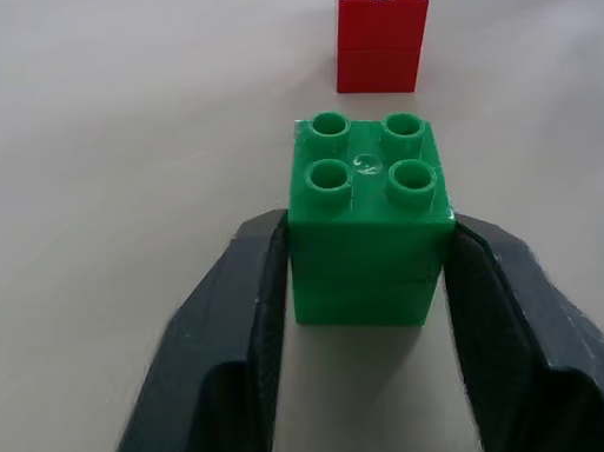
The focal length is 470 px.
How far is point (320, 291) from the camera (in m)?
0.106
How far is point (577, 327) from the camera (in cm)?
6.3
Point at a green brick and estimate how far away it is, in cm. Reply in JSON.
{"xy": [366, 219], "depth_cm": 8.7}
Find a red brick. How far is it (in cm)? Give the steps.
Location: (379, 25)
Edge pixels: (338, 4), (426, 4)
Span in the image = 426 - 338 = 88 px
True span ≈ 3.1 cm
Distance = focal length × true span / span in the image = 470 × 3.1 / 88 = 16.6 cm
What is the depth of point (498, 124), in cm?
16.2
